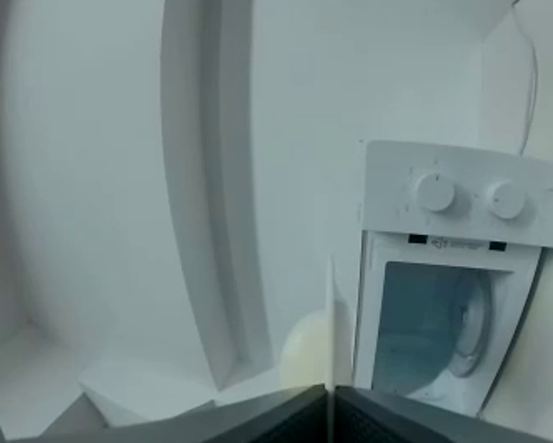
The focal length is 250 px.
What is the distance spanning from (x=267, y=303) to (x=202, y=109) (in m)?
0.601

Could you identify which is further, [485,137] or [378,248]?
[485,137]

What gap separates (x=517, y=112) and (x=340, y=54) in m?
0.409

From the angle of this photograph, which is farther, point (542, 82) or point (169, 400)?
point (169, 400)

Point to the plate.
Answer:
[332, 322]

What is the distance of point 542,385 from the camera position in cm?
15.4

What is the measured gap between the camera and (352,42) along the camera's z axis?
532mm

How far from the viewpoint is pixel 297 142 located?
2.070 ft

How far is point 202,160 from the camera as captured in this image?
2.397 ft

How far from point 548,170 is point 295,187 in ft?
1.771

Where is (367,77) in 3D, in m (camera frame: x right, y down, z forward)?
(0.192, -0.343, 0.535)

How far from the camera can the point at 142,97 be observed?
58.7 centimetres

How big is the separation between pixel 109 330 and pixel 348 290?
957 millimetres

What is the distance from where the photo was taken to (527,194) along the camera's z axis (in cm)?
17.7

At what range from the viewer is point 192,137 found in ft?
2.243

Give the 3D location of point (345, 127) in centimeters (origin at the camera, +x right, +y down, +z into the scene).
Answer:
(15.5, -22.8, 57.9)

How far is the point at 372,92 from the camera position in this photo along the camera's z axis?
53.8cm

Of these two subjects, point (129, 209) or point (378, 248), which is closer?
point (378, 248)

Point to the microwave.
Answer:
(450, 297)
